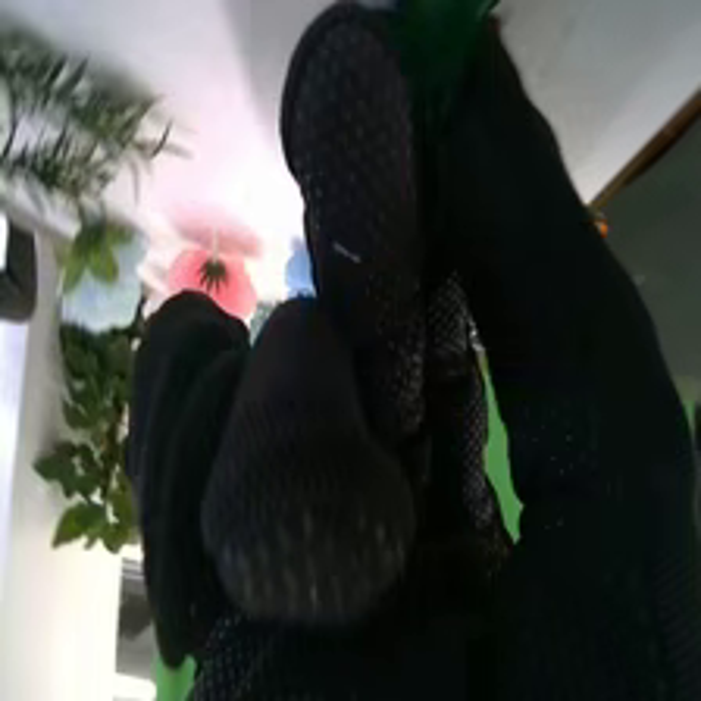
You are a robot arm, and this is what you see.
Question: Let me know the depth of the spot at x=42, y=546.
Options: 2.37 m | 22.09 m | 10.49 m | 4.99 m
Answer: 2.37 m

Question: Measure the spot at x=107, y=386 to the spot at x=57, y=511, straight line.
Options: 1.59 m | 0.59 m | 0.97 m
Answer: 0.59 m

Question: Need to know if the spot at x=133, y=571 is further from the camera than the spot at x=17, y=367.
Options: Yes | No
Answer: Yes

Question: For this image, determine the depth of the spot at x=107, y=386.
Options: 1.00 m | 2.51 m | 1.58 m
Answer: 2.51 m

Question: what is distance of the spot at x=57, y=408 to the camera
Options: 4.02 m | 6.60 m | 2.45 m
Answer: 2.45 m

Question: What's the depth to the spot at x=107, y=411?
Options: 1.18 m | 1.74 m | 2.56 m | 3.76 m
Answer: 2.56 m

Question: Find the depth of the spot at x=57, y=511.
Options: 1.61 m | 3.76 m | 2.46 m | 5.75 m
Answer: 2.46 m

